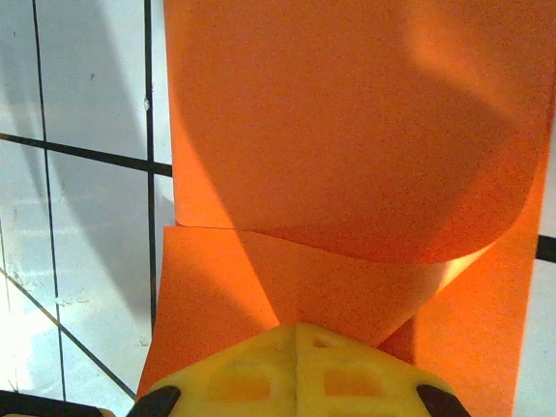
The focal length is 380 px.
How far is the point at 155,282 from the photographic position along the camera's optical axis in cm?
14.0

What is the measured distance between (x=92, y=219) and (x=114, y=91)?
5.9 centimetres

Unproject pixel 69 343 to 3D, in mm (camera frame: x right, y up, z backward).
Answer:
(-114, -74, -210)

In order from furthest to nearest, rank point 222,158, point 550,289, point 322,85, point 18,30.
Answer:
point 18,30 → point 222,158 → point 322,85 → point 550,289

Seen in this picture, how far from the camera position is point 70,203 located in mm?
184

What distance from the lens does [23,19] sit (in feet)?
0.633

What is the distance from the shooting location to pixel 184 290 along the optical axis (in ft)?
0.409

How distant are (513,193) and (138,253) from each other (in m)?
0.126

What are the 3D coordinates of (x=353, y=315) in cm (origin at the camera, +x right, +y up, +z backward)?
(1.6, -2.3, -8.1)

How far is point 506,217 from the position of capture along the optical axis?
6.1 centimetres

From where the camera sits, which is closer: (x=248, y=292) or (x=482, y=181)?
(x=482, y=181)

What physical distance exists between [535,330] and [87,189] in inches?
6.59

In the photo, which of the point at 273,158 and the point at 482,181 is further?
the point at 273,158

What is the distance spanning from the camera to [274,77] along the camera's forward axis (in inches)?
3.48

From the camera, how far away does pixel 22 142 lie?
8.62 inches

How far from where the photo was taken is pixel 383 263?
0.075 meters

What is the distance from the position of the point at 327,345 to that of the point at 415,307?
2.0cm

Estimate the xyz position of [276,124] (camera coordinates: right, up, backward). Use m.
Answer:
(0.000, 0.020, -0.090)

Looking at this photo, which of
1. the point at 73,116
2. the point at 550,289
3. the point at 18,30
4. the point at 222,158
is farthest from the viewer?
the point at 18,30

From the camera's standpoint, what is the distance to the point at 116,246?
6.18 inches

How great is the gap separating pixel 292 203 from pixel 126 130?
0.267 feet

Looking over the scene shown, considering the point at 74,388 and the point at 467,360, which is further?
the point at 74,388

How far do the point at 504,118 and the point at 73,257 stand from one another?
0.193 metres
